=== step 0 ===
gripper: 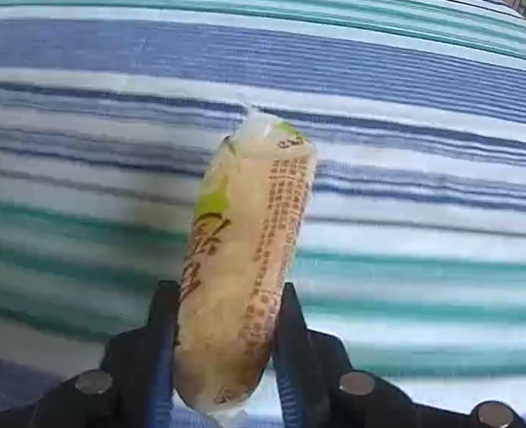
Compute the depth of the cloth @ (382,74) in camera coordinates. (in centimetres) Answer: 23.5 centimetres.
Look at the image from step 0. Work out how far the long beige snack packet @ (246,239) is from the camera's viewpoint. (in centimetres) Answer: 11.3 centimetres.
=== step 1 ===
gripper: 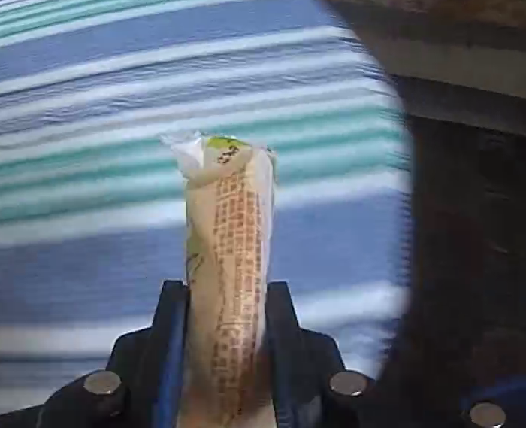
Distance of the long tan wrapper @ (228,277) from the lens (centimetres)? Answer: 11.1 centimetres.
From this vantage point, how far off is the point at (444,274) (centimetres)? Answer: 71.8 centimetres.
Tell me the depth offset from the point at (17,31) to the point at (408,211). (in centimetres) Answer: -9.4 centimetres.
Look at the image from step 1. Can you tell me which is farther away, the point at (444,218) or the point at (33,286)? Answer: The point at (444,218).
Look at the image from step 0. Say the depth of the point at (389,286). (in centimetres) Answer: 16.4 centimetres.
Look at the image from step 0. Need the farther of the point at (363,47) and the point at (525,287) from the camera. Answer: The point at (363,47).
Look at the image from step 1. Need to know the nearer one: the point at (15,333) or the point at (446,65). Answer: The point at (15,333).
